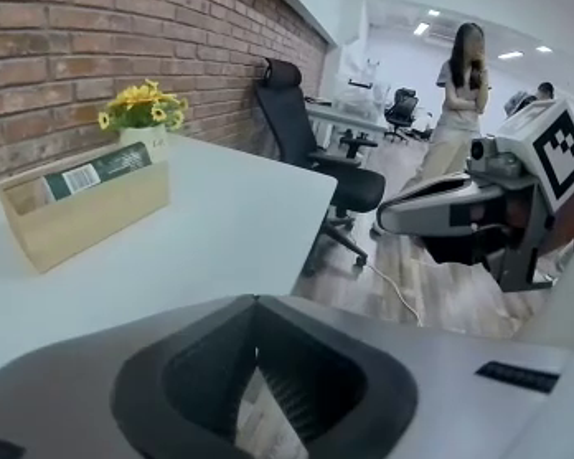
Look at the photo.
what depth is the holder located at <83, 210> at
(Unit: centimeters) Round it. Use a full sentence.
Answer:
The holder located at <83, 210> lies at roughly 24 centimeters from the camera.
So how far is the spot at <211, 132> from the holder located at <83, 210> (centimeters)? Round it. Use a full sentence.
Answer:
Between the spot at <211, 132> and the holder located at <83, 210>, the distance is 89 centimeters.
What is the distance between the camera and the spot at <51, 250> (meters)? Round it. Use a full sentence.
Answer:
The z-distance from the camera to the spot at <51, 250> is 0.22 meters.
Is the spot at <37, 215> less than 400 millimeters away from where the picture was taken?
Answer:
Yes.
